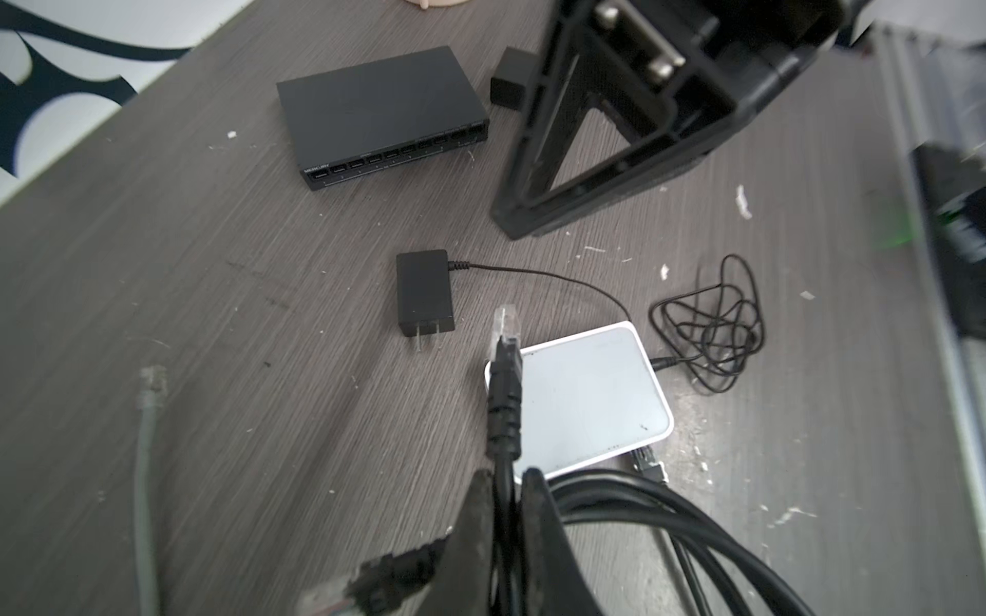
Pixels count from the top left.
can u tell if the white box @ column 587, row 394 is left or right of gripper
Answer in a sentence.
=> To bring the tool in line with the white box @ column 587, row 394, nudge it right.
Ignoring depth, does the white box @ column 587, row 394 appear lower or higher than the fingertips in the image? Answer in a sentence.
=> In the image, the white box @ column 587, row 394 appears higher than the fingertips.
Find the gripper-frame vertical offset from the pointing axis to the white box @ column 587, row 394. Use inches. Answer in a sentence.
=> The TCP, moving up or down in gripper coordinates to center on the white box @ column 587, row 394, needs to go 2.2 inches down.
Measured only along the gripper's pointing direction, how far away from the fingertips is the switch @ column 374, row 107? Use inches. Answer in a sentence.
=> Along the tool axis, the switch @ column 374, row 107 sits beyond the tool tip by 10.7 inches.
